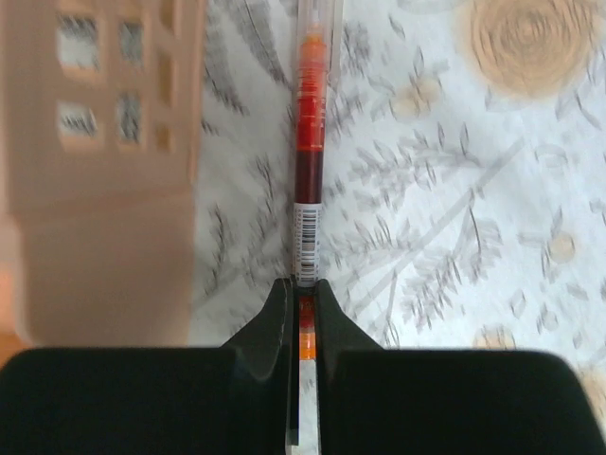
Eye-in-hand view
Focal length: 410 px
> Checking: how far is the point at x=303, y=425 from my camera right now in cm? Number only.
7.8
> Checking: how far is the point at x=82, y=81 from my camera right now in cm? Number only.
8.1
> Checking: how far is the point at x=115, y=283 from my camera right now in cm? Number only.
9.9
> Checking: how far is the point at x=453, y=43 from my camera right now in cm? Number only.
13.6
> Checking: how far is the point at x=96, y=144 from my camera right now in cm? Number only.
8.7
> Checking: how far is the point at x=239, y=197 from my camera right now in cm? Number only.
15.0
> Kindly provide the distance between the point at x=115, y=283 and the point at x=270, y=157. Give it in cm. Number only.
7.0
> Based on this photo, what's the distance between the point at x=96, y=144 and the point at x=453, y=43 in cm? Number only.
11.6
